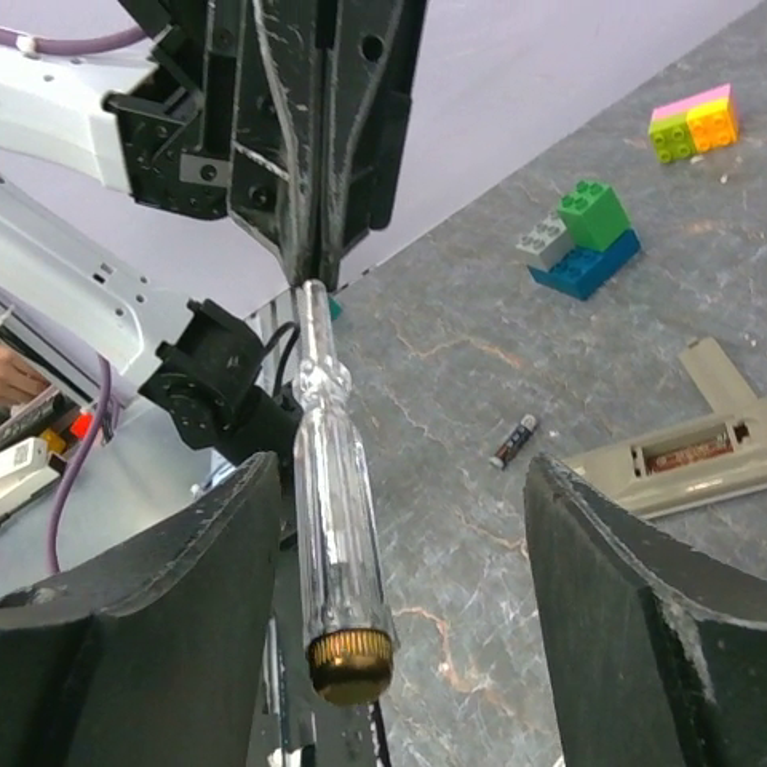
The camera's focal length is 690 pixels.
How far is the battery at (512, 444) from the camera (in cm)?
47.9
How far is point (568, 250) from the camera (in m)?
0.540
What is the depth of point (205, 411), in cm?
49.8
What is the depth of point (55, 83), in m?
0.340
